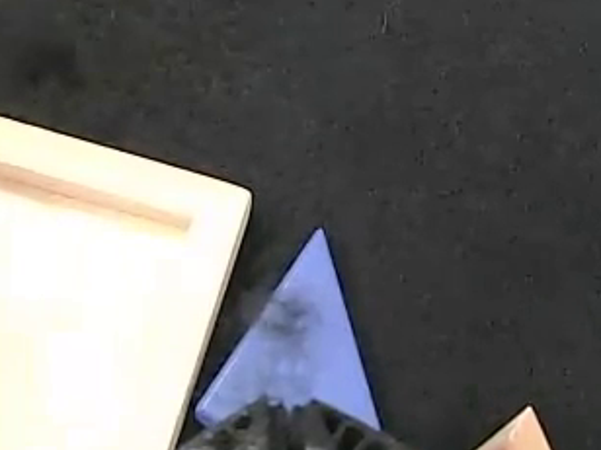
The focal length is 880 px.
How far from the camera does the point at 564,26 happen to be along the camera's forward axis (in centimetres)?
23.3

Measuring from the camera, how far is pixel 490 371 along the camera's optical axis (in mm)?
188

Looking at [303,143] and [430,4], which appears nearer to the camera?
[303,143]

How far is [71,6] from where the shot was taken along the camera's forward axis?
0.218 meters

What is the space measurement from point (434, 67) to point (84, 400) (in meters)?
0.115

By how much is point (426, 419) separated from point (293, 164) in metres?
0.066

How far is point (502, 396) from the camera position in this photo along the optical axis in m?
0.186

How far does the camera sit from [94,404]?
0.176 meters

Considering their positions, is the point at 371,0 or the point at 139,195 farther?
the point at 371,0

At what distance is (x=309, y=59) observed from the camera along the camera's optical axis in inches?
8.63

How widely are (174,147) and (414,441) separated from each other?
8.5 centimetres

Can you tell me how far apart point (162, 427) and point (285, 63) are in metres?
0.094

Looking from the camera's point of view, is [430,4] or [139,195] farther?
[430,4]

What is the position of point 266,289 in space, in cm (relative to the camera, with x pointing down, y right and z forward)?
(1.4, -0.7, 19.2)

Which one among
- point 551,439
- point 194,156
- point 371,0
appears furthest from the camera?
point 371,0

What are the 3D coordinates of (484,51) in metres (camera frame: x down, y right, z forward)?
(-0.044, 0.047, 0.226)

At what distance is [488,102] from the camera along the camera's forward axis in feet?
0.720

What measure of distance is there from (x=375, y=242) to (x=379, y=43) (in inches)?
2.14

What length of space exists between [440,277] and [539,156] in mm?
42

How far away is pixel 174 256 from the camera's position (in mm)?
190

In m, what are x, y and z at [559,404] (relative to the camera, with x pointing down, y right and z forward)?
(0.039, 0.056, 0.187)

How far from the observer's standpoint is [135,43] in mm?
216

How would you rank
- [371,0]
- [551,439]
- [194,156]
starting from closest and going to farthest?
[551,439] < [194,156] < [371,0]
